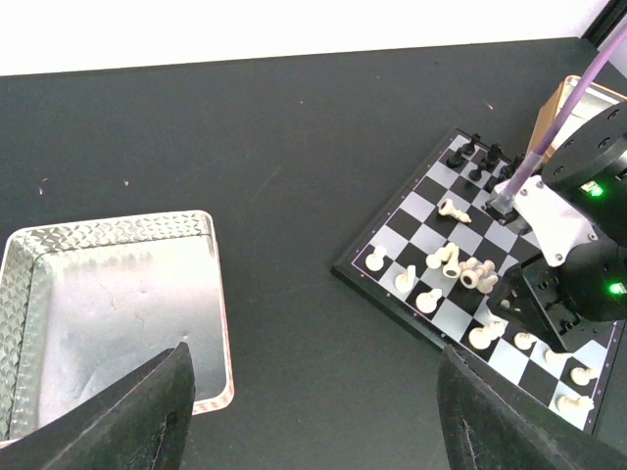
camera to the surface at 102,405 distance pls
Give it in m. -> 0.063 metres.
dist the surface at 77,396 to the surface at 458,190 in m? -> 0.437 metres.
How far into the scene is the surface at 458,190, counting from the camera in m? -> 0.460 metres.
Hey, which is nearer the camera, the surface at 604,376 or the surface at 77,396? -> The surface at 77,396.
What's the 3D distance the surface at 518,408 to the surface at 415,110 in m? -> 0.540 metres.
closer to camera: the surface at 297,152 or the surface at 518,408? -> The surface at 518,408.
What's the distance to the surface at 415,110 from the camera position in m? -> 0.548 metres.
